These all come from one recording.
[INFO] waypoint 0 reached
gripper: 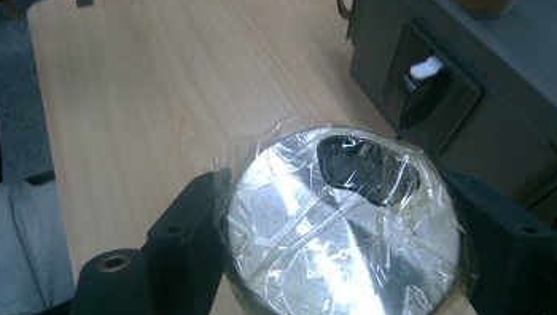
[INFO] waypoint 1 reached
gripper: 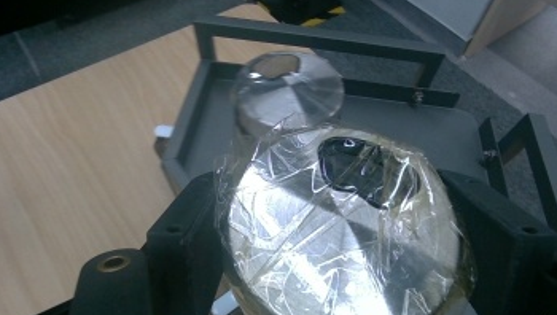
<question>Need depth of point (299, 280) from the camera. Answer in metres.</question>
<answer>0.078 m.</answer>
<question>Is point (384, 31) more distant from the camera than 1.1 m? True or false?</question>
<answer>True.</answer>
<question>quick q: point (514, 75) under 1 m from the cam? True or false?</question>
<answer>False.</answer>
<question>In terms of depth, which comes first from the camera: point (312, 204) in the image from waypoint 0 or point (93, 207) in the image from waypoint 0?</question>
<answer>Point (312, 204) in the image from waypoint 0.</answer>
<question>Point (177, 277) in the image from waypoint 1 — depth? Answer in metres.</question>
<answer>0.073 m.</answer>
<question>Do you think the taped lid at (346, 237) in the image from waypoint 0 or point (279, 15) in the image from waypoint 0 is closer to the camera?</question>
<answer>The taped lid at (346, 237) in the image from waypoint 0.</answer>
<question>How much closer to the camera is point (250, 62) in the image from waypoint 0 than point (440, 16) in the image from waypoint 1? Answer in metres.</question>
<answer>1.139 m.</answer>
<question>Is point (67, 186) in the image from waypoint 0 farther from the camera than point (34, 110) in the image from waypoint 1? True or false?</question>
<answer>False.</answer>
